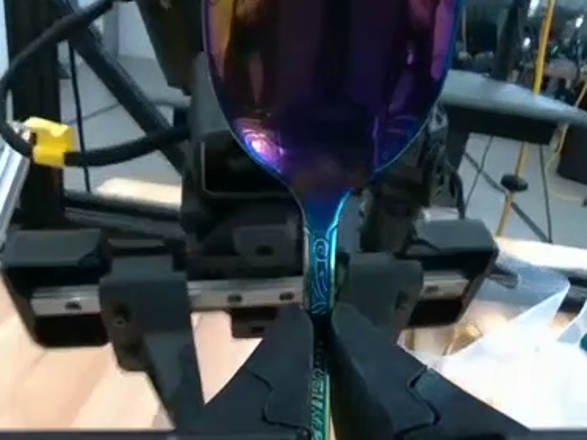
**Question:** How much distance separates the camera from the purple spoon at column 326, row 60 in cm?
**Answer:** 9.4

**Question:** Of the two, pixel column 439, row 11 and pixel column 79, row 406, which one is farther back?
**Answer:** pixel column 79, row 406

**Question:** Depth difference? pixel column 586, row 168 vs. pixel column 399, row 404. In cm, please.
**Answer:** 391.8

**Question:** So is pixel column 241, row 356 further from the camera than 70 cm, would you say? Reply YES or NO.
**Answer:** NO.

**Question:** Depth of pixel column 248, row 218 from the viewer in cm?
**Answer:** 19.4

**Question:** What distance separates pixel column 113, row 299 from the camera in cm?
**Answer:** 16.4

